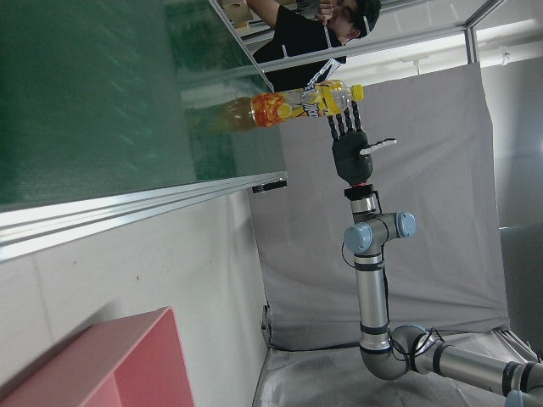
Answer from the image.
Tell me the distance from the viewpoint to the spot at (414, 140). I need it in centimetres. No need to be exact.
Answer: ~146 cm
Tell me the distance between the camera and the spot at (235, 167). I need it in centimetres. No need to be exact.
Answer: ~55 cm
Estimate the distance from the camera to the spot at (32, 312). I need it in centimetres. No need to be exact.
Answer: ~41 cm
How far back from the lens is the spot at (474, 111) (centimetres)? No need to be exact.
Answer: ~143 cm
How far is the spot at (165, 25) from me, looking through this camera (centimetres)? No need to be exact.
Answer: ~35 cm
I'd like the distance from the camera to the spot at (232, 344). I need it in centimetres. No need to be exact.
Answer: ~106 cm
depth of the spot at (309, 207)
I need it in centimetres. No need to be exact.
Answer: ~154 cm
